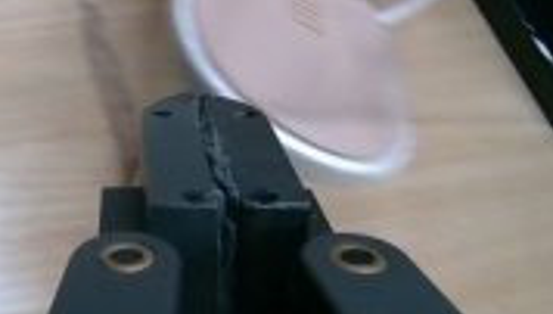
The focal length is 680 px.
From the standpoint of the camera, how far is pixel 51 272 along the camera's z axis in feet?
0.485

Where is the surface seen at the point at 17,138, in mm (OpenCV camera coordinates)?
(-64, -4, 157)

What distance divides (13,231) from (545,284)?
0.553 ft

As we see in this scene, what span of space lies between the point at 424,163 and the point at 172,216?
161 mm

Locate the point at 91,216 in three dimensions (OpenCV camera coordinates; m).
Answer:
(-0.045, 0.015, 0.159)

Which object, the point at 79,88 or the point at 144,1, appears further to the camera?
the point at 144,1

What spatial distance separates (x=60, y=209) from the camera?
0.156 meters

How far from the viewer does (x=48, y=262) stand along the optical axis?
0.487ft

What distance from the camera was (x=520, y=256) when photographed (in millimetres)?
235

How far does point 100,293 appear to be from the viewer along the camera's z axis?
0.220 ft

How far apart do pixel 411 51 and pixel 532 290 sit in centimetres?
8.8

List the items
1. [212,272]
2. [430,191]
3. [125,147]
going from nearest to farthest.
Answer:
[212,272] → [125,147] → [430,191]

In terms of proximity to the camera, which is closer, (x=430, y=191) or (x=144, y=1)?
(x=144, y=1)

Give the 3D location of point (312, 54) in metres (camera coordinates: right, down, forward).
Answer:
(0.009, -0.029, 0.199)

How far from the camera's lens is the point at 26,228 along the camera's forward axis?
149 mm

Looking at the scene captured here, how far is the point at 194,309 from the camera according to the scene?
83 millimetres

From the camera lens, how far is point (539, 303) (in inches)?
9.04

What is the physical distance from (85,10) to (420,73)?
0.403ft

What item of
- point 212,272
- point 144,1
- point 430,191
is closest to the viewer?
point 212,272

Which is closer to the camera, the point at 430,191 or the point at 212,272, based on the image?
the point at 212,272

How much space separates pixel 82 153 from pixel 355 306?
0.112m

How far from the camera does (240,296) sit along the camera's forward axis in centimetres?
8.6
